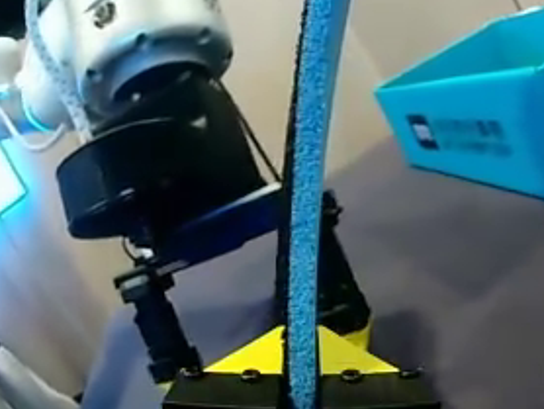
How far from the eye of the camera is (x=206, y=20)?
20.3 centimetres

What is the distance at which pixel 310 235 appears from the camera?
86 mm

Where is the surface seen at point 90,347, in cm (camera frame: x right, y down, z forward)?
(-94.5, 74.7, 190.8)

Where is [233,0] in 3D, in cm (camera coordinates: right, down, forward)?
(-16.5, -81.6, 151.5)

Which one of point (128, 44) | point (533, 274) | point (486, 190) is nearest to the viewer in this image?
point (128, 44)

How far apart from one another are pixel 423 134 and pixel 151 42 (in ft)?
1.468

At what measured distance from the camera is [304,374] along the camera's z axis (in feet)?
0.287

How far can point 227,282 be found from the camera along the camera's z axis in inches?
26.31

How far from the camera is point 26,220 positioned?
67.41 inches

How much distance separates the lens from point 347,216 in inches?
24.91

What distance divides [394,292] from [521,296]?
0.449 feet

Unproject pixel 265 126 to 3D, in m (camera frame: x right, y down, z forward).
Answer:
(-0.029, -0.309, 1.613)

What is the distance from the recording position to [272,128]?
1.626 m

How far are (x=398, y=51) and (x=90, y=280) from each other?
1805 mm

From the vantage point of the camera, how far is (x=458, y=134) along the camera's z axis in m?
0.456

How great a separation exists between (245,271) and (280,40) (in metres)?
1.219

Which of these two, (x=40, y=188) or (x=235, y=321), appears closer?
(x=235, y=321)

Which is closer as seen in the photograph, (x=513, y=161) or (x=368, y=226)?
(x=513, y=161)

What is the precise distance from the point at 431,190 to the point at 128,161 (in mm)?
478

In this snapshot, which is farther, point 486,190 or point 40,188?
point 40,188

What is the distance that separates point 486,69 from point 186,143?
0.685 meters

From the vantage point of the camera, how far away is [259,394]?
0.269ft

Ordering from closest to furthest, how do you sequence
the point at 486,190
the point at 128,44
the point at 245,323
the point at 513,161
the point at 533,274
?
1. the point at 128,44
2. the point at 533,274
3. the point at 513,161
4. the point at 486,190
5. the point at 245,323
